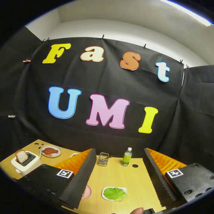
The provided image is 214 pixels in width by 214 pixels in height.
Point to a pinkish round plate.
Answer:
(87,191)

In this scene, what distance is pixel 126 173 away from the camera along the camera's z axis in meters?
0.56

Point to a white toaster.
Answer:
[26,164]

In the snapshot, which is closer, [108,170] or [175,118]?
[108,170]

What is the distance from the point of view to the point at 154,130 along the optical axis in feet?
2.86

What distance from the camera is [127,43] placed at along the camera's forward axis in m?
0.85

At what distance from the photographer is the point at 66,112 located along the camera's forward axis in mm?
843

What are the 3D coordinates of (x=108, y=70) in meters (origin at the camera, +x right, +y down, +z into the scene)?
(0.003, -0.378, 0.837)

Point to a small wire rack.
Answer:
(103, 159)

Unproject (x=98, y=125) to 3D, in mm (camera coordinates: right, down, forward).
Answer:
(-78, 182, 854)

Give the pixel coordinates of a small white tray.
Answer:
(105, 193)

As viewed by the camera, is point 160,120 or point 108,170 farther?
point 160,120

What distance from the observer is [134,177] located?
1.620 feet

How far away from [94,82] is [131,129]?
589 mm

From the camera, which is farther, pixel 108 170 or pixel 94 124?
pixel 94 124

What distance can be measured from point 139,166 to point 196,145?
0.59m

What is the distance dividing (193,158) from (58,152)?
1.24 metres

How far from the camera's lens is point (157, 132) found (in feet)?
2.87

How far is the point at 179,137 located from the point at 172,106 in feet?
1.30

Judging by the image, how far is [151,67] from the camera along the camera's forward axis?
2.817 ft

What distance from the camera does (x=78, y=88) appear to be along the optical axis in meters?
0.83

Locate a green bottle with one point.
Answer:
(126, 157)
